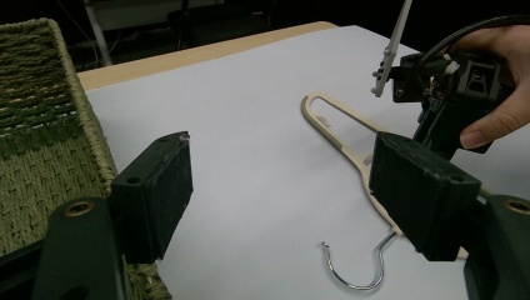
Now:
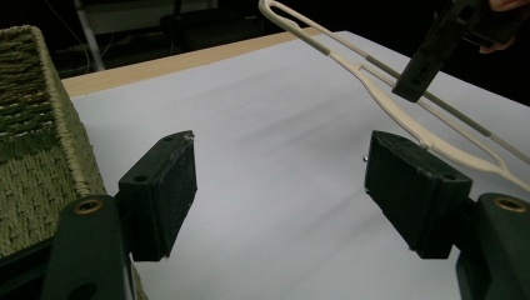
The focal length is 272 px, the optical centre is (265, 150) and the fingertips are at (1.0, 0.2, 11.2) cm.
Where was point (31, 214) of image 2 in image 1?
[50, 203]
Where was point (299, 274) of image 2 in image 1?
[309, 267]
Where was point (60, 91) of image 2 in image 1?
[78, 82]
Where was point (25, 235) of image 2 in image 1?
[45, 223]
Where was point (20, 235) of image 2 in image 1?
[40, 223]
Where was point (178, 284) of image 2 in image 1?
[193, 271]
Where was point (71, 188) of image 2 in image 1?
[90, 177]
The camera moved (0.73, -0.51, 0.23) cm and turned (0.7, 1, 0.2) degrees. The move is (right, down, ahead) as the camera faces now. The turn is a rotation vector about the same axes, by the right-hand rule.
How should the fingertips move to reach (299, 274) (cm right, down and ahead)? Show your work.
Match in image 1: (309, 267)
Lens distortion: small
With the camera's turn undone = (309, 267) rotated by (-0.7, -1, -0.2) degrees = (305, 270)
Shift in x = 305 - 299 = 6 px, too small to triangulate
Depth by eye ≈ 23.2 cm
Right of the camera = (x - centre x) · depth / focal length = (299 - 265) · 23.2 / 272 = 2.9 cm
Down from the camera = (y - centre y) · depth / focal length = (274 - 150) · 23.2 / 272 = 10.6 cm
From the fingertips = (right, down, depth) - fingertips = (2.9, 10.6, 23.2) - (1.0, 0.2, 11.2) = (1.9, 10.4, 12.0) cm
Is that point where the fingertips would close? no
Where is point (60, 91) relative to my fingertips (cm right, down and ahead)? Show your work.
Match in image 1: (78, 82)
Lens distortion: small
With the camera's turn undone = (78, 82) rotated by (-0.7, -1, -0.2) degrees = (71, 85)
Shift in x = 71 - 60 = 11 px
Pixels from centre = 71 - 265 = -194 px
Depth = (focal length · move right - pixels from centre · move ahead) / shift = (272 · 0.73 - (-194) · 0.23) / 11 = (198.56 - (-44.62)) / 11 = 243.18 / 11 = 22.1 cm
Right of the camera ≈ -16.8 cm
Down from the camera ≈ -4.8 cm
From the fingertips = (right, down, depth) - fingertips = (-16.8, -4.8, 22.1) - (1.0, 0.2, 11.2) = (-17.8, -5.0, 10.9) cm
Is that point where the fingertips would close? no
